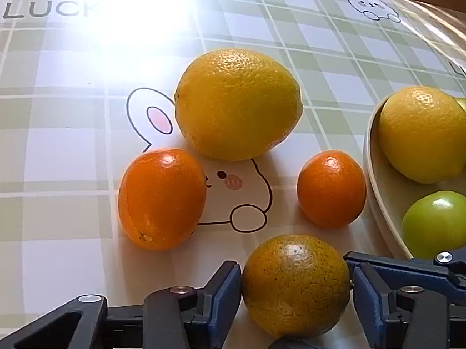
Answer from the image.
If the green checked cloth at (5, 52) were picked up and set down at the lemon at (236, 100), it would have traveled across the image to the right.
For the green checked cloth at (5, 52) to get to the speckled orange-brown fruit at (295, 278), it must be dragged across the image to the right.
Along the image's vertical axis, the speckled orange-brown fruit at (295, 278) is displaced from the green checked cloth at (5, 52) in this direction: down.
